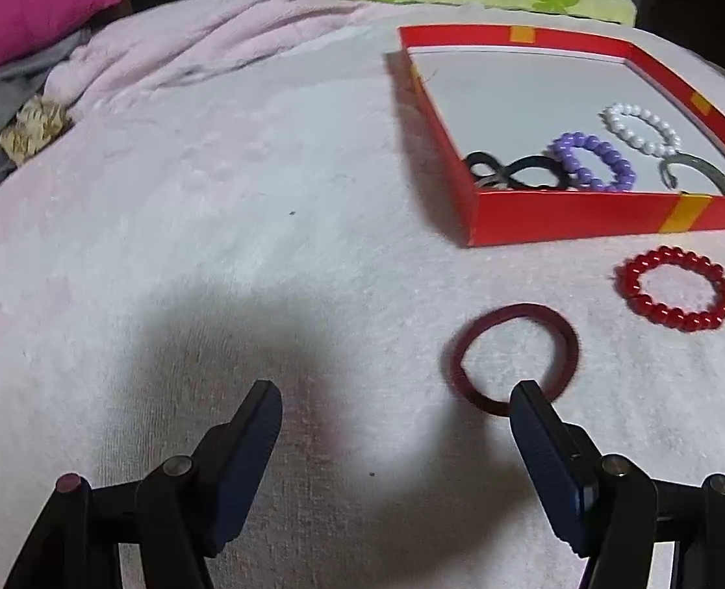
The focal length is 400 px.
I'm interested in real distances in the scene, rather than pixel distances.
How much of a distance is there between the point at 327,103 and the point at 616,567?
0.311 meters

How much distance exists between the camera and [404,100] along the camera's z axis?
0.271 m

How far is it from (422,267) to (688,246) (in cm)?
15.3

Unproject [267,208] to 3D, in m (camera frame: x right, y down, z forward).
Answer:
(-0.053, -0.047, 0.212)

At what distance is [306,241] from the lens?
19.5 centimetres

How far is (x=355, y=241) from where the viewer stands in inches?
7.54

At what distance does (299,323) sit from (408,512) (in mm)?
87

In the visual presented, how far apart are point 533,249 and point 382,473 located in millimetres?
121

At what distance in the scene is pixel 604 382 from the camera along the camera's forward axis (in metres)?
0.133

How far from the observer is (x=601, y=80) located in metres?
0.277

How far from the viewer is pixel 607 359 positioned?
0.454 ft

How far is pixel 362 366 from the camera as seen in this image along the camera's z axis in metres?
0.152

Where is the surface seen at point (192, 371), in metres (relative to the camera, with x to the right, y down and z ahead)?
(-0.073, 0.033, 0.157)

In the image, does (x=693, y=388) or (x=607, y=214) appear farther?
(x=607, y=214)

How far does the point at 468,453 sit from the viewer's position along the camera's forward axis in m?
0.128

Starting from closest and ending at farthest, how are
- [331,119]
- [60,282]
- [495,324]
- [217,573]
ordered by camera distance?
[217,573] → [495,324] → [60,282] → [331,119]

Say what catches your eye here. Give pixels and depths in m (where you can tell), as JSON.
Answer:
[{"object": "towel", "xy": [197, 226], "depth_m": 0.210}, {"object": "dark red bangle", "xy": [514, 350]}, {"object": "purple bead bracelet", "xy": [591, 160]}, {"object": "white bead bracelet", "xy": [642, 130]}]

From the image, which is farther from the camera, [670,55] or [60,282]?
[670,55]
